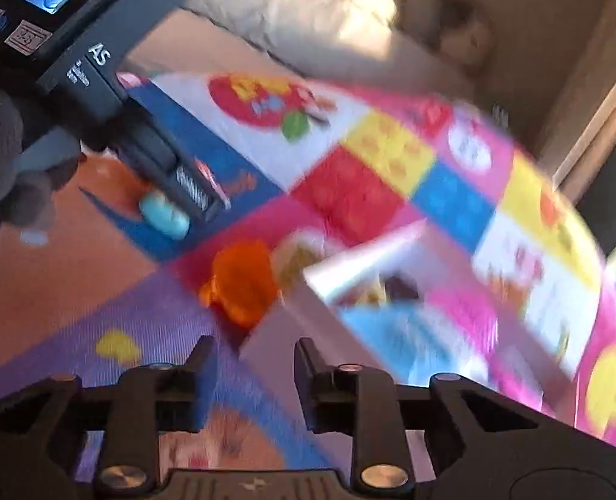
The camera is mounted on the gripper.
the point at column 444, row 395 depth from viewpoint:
84 millimeters
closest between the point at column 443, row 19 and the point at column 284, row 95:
the point at column 284, row 95
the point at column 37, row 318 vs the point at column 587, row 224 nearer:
the point at column 37, row 318
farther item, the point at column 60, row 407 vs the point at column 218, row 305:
the point at column 218, row 305
